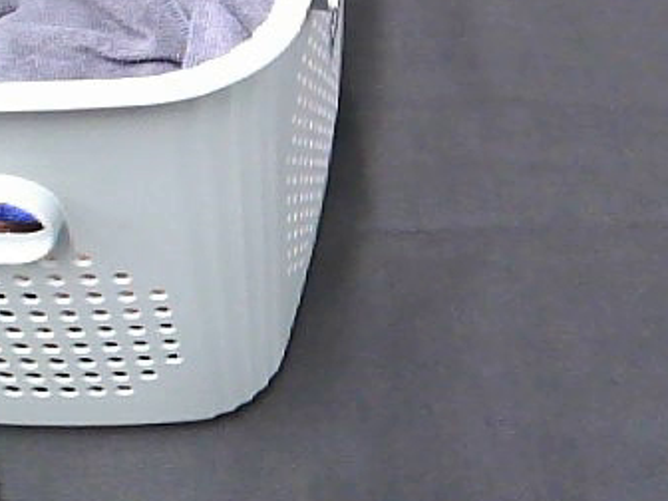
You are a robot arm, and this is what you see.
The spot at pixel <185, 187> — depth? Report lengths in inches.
11.3 inches
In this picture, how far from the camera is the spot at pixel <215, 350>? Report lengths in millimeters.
363 millimeters
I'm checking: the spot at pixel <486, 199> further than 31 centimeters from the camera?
yes
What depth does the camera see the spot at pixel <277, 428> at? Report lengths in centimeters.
40.7 centimeters
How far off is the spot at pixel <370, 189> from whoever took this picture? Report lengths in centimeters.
49.3 centimeters
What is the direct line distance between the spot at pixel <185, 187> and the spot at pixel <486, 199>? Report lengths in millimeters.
234 millimeters
